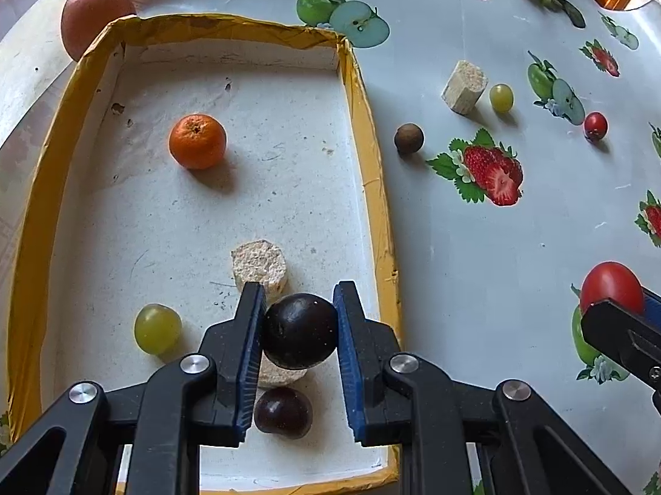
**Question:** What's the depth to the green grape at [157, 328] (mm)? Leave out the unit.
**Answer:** 166

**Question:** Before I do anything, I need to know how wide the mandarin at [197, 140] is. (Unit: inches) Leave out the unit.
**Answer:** 1.4

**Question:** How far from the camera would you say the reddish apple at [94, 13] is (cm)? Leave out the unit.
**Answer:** 23.3

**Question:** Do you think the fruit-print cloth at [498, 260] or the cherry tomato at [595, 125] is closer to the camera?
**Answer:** fruit-print cloth

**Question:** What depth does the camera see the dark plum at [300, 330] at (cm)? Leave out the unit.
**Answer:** 10.3

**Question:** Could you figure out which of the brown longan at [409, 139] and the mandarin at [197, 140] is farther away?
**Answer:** brown longan

